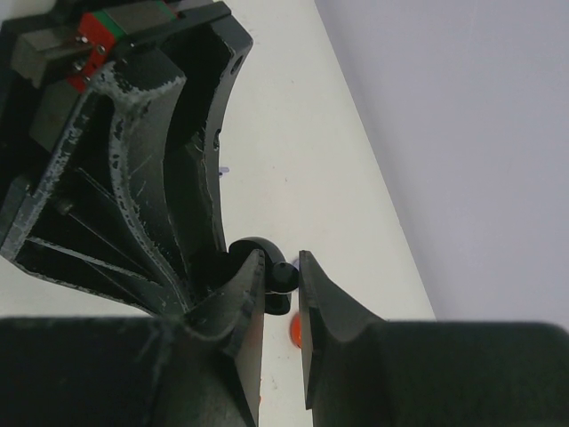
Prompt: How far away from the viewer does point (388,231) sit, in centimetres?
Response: 70.9 centimetres

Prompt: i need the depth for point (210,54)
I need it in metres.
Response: 0.111 metres

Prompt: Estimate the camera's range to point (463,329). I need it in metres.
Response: 0.034 metres

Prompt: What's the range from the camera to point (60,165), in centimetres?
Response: 8.7 centimetres

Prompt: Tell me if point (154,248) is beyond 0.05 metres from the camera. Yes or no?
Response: Yes

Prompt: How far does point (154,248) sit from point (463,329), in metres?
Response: 0.102 metres

